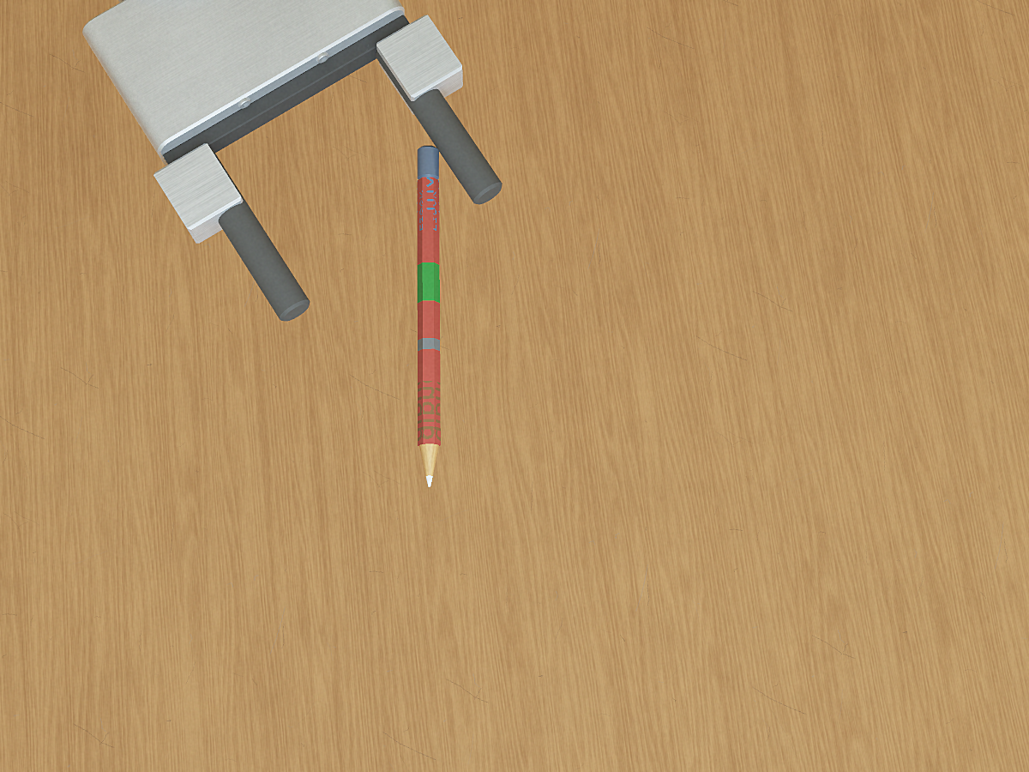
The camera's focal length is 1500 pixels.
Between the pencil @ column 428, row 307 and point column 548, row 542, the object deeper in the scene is point column 548, row 542.
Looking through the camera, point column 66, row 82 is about 65.7 inches away.
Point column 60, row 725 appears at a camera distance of 58.1 inches.
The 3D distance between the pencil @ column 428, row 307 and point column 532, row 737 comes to 39.3 inches.
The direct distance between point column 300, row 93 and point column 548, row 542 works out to 39.5 inches.
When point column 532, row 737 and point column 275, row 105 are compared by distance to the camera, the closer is point column 275, row 105.
